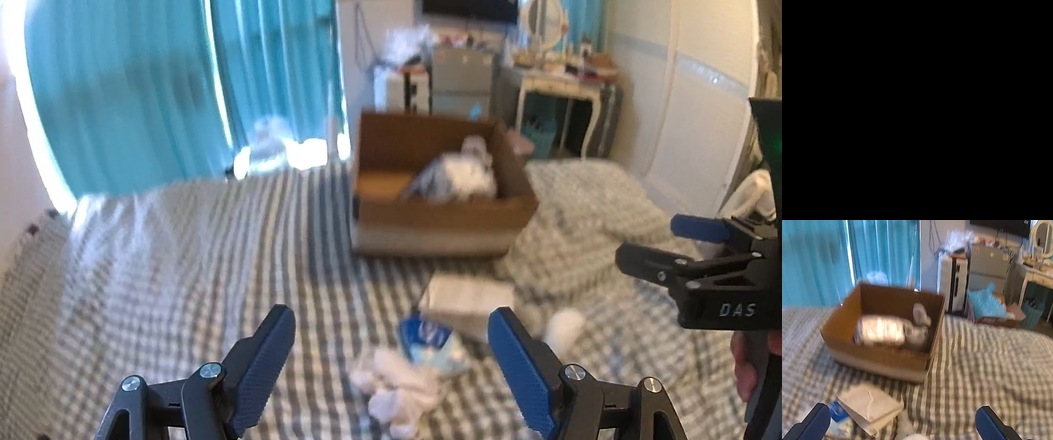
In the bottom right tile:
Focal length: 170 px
What depth would a depth sensor at the camera report for the cardboard box near (881, 360)? No need to be exact.

302 millimetres

Depth to the folded cloth near (870, 405), please. No need to be exact.

270 millimetres

Which object has the greater depth, the bed near (1003, 363) or the point at (900, 356)?

the bed near (1003, 363)

Based on this photo, what's the distance between the folded cloth near (870, 405) and the point at (946, 370)? No need to be exact.

180 millimetres

Give me the range from the camera to the point at (946, 370). No need to be exact.

371 millimetres

Estimate the camera's range to the point at (893, 223). No need to be exact.

1798 millimetres

Determine the distance from the point at (854, 363) to the bed near (1003, 363). No need to be exact.

324 millimetres

How far is the point at (1047, 376) away from the cardboard box near (881, 360)? No need to be exact.

361 millimetres

